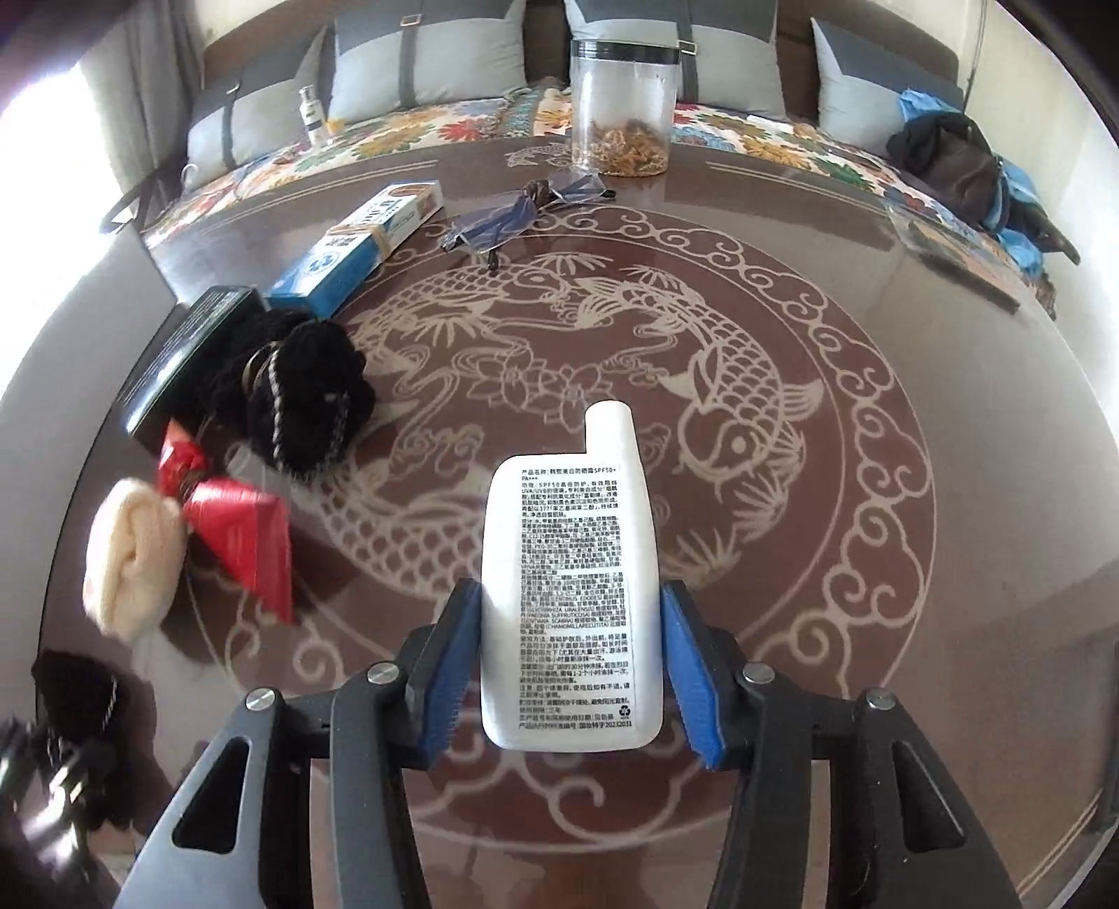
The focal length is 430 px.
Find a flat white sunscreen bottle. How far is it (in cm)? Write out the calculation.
Pixel: (570, 593)
Edge pixels: (480, 577), (659, 577)
Apparent span = 659 − 480 = 179 px
True span ≈ 4.9 cm
Depth = focal length × true span ÷ apparent span = 430 × 4.9 ÷ 179 = 11.8 cm
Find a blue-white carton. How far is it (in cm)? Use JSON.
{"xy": [364, 245], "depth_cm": 19.9}
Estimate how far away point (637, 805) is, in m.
0.098
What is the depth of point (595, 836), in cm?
9.3
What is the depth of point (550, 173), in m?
0.284
